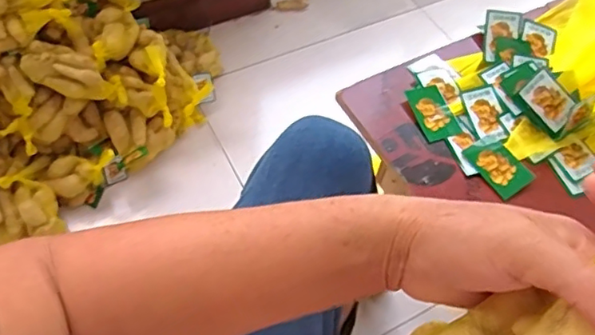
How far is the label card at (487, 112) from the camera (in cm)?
57.4
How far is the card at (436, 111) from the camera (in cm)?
57.9
